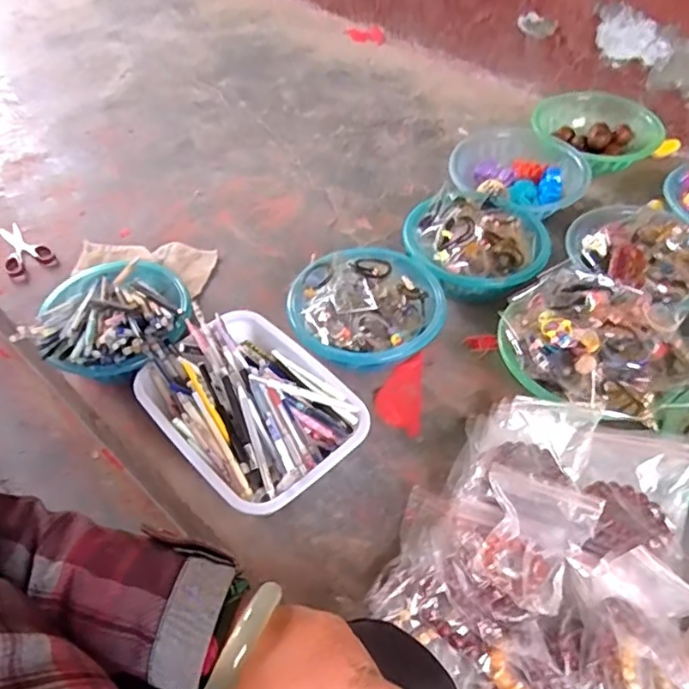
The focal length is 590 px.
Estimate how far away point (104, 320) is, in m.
0.851
